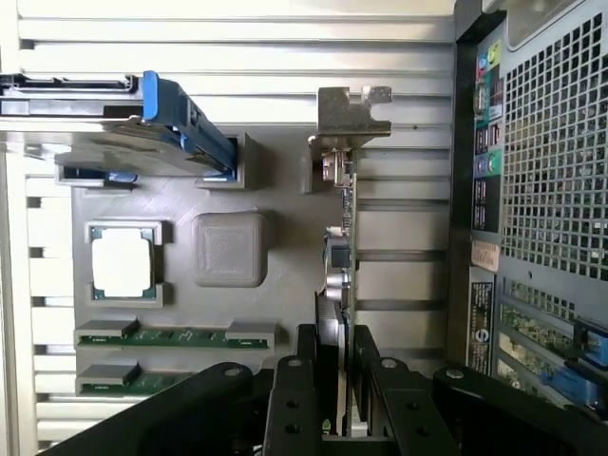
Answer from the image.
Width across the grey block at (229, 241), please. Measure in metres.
around 0.028 metres
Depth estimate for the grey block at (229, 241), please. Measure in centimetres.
around 14.3 centimetres
